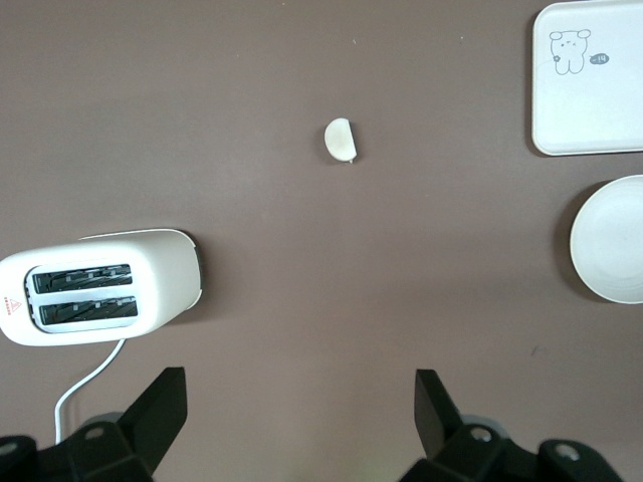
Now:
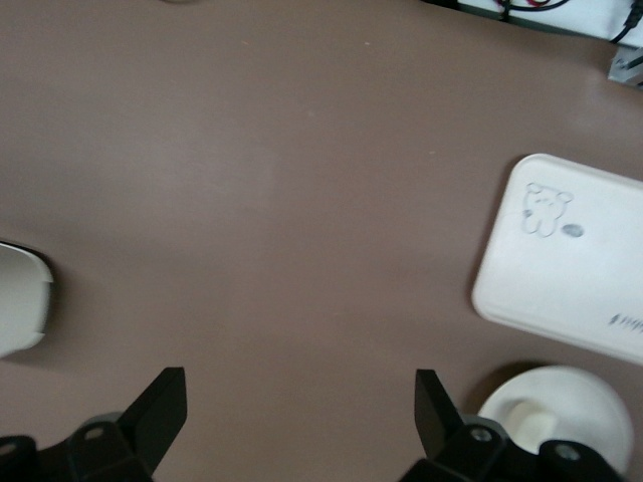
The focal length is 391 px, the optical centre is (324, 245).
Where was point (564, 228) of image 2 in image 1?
[591, 60]
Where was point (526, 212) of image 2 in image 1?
[555, 58]
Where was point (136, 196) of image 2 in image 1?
[238, 157]
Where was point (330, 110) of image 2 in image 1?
[368, 34]
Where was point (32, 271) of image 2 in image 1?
[183, 241]
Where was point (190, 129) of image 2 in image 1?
[263, 88]
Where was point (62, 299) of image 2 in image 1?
[207, 260]
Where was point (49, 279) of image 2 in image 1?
[194, 245]
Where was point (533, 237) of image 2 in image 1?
[568, 76]
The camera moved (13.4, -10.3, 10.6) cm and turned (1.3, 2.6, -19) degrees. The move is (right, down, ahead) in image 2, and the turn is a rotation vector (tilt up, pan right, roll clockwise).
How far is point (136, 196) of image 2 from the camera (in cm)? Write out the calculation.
Same point in image 1: (238, 157)
Lens distortion: small
Corrected for the turn = (238, 157) rotated by (-1.3, -2.6, 19) degrees = (252, 139)
Disparity in x = 252 - 136 = 116 px
Pixels from centre = 252 - 324 = -72 px
Depth = (focal length · move right - pixels from centre · move ahead) / disparity = (391 · 13.4 - (-72) · 10.6) / 116 = (5239.4 - (-763.2)) / 116 = 6002.6 / 116 = 51.7 cm
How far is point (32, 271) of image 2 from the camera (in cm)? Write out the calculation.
Same point in image 1: (183, 241)
Lens distortion: small
Corrected for the turn = (183, 241) rotated by (-1.3, -2.6, 19) degrees = (171, 200)
Disparity in x = 171 - 32 = 139 px
Pixels from centre = 171 - 324 = -153 px
Depth = (focal length · move right - pixels from centre · move ahead) / disparity = (391 · 13.4 - (-153) · 10.6) / 139 = (5239.4 - (-1621.8)) / 139 = 6861.2 / 139 = 49.4 cm
